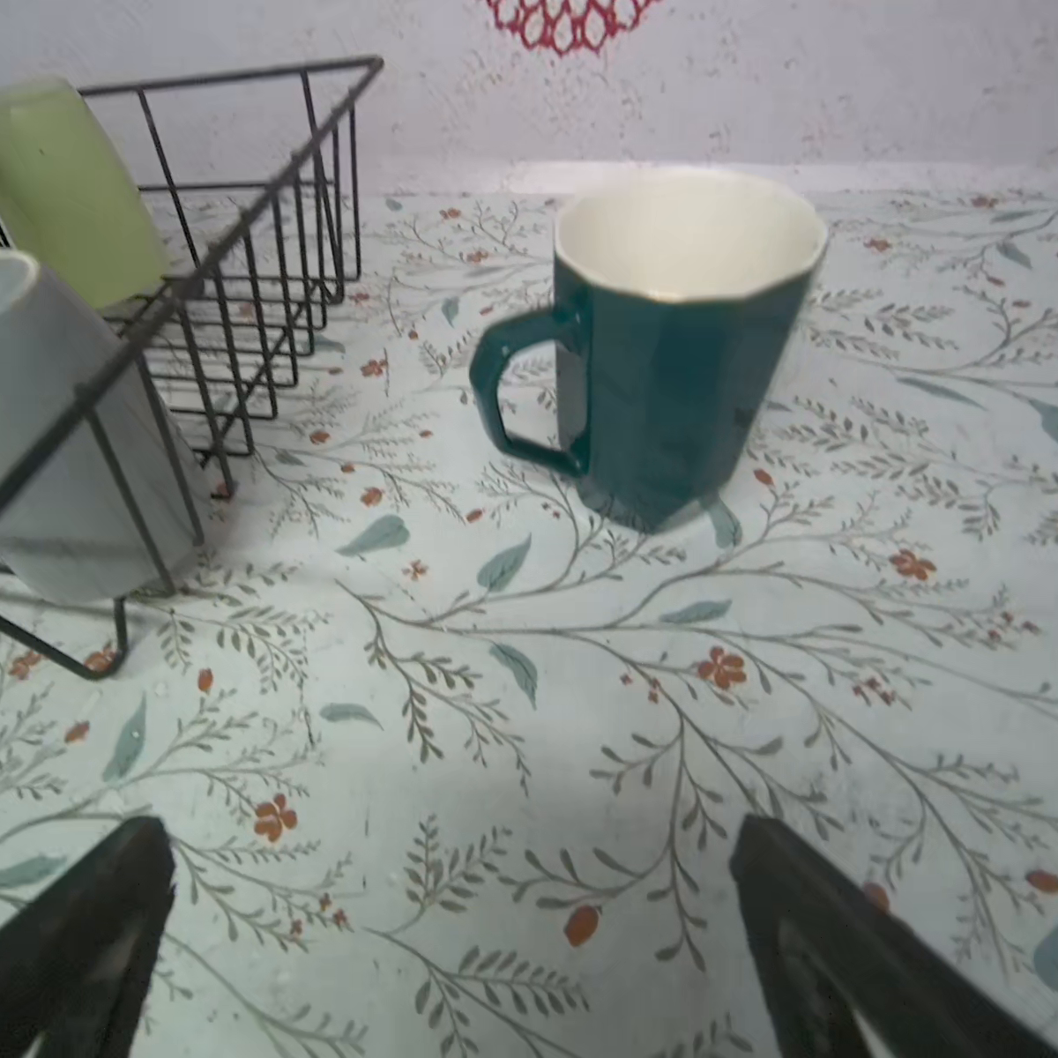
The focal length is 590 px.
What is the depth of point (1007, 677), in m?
0.201
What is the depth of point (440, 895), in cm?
17.9
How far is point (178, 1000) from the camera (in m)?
0.170
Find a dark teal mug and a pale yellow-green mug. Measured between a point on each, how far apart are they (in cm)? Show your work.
Dark teal mug: at (670, 367), depth ≈ 18.0 cm
Pale yellow-green mug: at (63, 192), depth ≈ 34.2 cm
Offset across the image ≈ 32.1 cm
Depth offset = 34.2 - 18.0 = 16.2 cm
Straight-line distance = sqrt(offset across the image^2 + depth offset^2) = sqrt(32.1^2 + 16.2^2) = 36.0 cm
